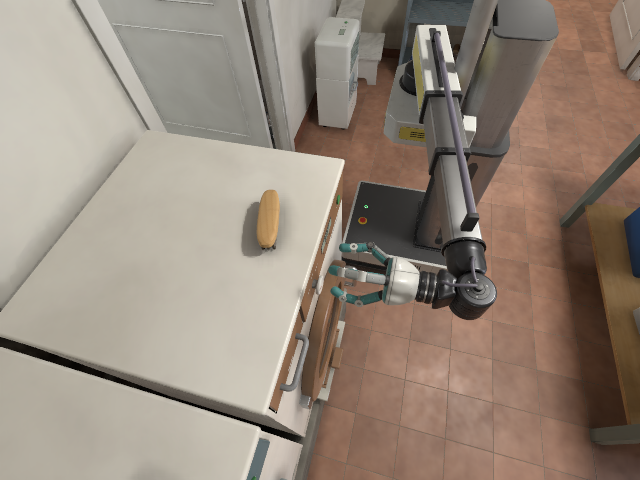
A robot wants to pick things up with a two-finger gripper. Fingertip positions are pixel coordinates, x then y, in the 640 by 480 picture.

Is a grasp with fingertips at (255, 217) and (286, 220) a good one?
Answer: Yes

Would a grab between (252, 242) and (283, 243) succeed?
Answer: No

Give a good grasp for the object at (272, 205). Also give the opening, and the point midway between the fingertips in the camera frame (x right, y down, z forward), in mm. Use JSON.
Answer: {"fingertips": [[255, 223], [284, 223]], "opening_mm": 65, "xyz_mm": [-110, -37, 739]}

